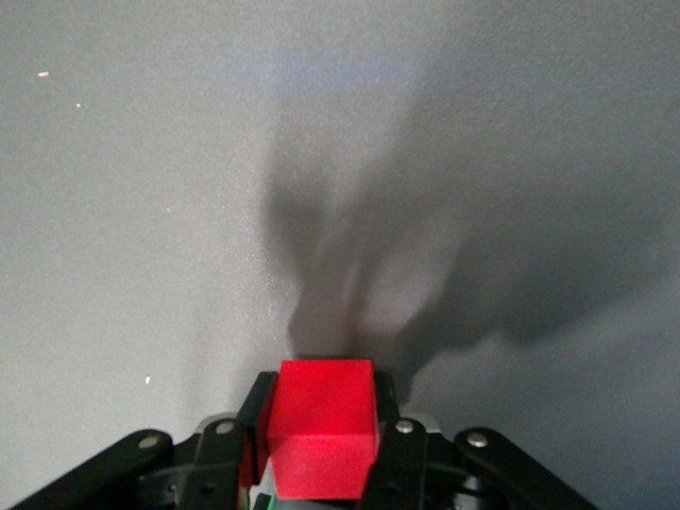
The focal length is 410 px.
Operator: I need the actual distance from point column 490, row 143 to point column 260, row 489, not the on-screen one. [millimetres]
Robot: The distance is about 180 millimetres.
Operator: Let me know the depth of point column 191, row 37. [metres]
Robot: Close to 0.117 metres.
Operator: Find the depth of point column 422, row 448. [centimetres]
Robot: It's roughly 10.7 centimetres from the lens.
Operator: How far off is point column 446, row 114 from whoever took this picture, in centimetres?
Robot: Roughly 11.7 centimetres from the viewpoint.
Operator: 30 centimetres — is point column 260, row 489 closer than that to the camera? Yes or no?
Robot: Yes
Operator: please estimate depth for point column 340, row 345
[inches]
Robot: That's 6.2 inches.
